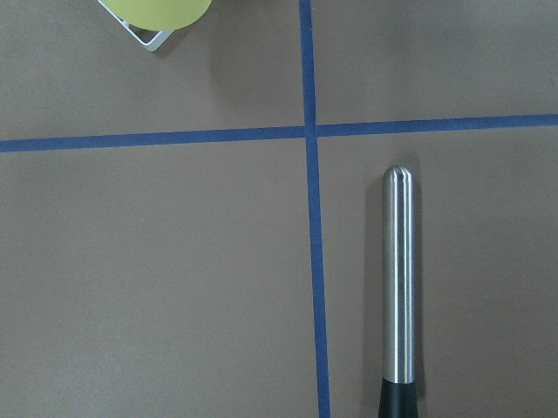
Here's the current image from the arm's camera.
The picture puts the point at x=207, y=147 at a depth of 34 cm.
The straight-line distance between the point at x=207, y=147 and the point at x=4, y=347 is 24 cm.
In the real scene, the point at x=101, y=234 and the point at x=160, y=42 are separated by 17 cm, point to point.
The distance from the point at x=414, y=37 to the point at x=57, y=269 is 36 cm.
